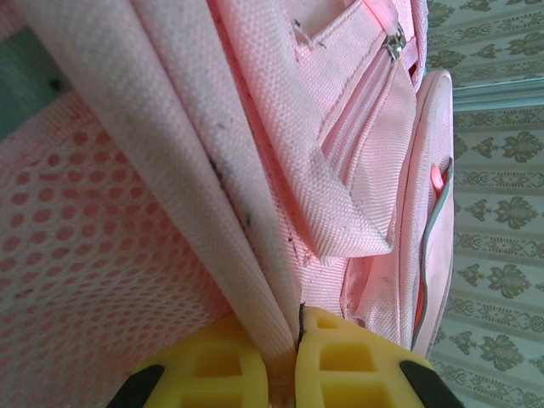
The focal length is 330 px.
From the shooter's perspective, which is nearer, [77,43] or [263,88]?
[77,43]

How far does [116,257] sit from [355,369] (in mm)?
58

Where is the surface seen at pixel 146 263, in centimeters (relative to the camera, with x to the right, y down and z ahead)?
(-3.0, 1.4, 7.6)

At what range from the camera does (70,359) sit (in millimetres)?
76

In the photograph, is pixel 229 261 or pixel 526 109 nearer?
pixel 229 261

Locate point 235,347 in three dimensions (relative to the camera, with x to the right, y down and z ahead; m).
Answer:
(-0.009, 0.030, 0.070)

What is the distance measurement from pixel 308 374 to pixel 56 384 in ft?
0.190

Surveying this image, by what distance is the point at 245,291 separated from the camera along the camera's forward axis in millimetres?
69

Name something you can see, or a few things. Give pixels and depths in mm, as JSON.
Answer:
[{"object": "backpack", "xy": [255, 212], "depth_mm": 70}]

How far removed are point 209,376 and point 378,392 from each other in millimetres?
32

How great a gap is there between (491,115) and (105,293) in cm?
86.9

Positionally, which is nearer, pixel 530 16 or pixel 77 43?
pixel 77 43

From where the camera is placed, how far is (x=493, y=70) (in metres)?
0.665

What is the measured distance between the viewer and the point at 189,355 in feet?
0.221

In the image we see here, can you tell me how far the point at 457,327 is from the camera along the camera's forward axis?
2.241 feet

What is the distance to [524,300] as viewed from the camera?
62.9 centimetres

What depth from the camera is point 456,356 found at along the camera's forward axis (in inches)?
26.58

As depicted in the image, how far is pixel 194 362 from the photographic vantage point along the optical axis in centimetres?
6.8
